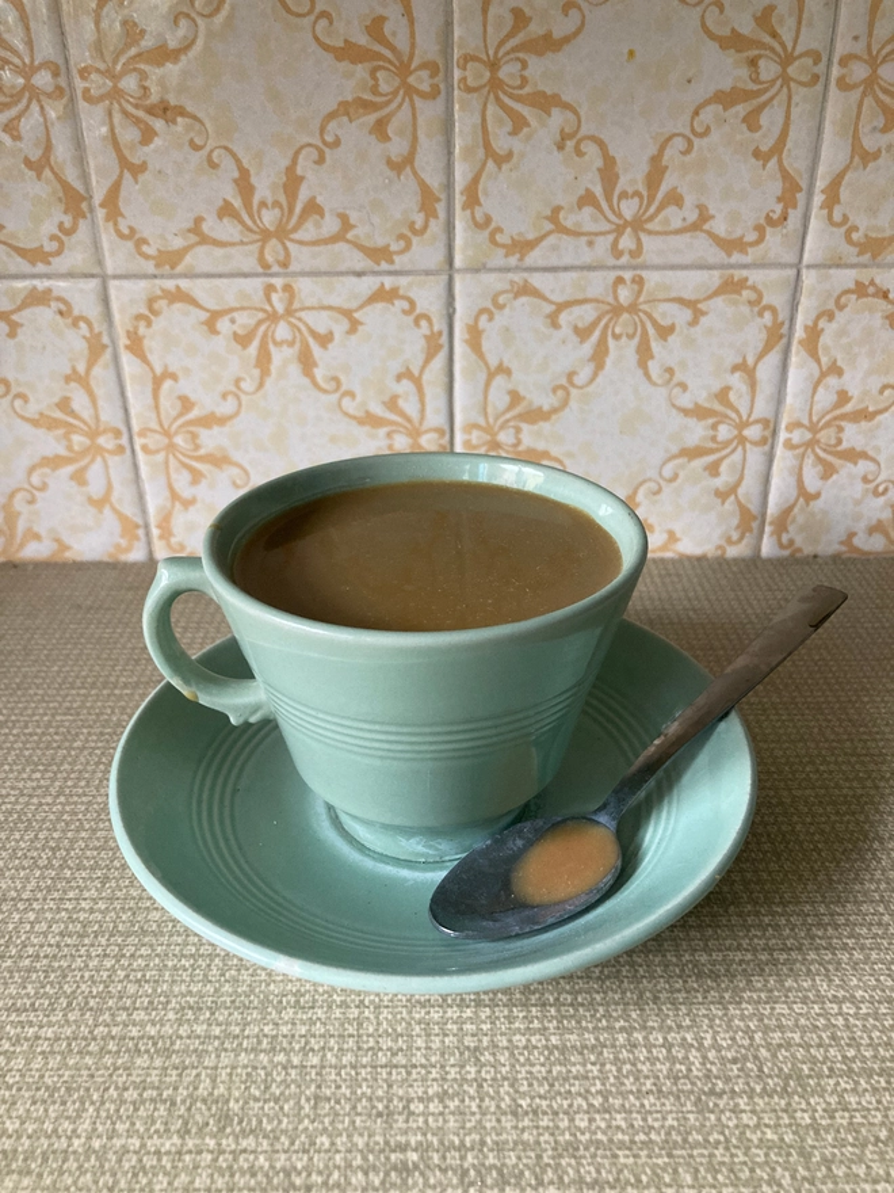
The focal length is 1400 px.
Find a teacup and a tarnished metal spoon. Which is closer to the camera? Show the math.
Teacup: pixel (404, 689), depth ≈ 28.0 cm
Tarnished metal spoon: pixel (588, 841), depth ≈ 31.2 cm
Comparison: 28.0 < 31.2
Closer to the camera: teacup
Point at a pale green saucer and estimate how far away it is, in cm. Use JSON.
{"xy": [370, 904], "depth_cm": 30.6}
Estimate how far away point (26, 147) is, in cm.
40.4
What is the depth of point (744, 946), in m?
0.299
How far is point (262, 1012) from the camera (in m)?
0.288
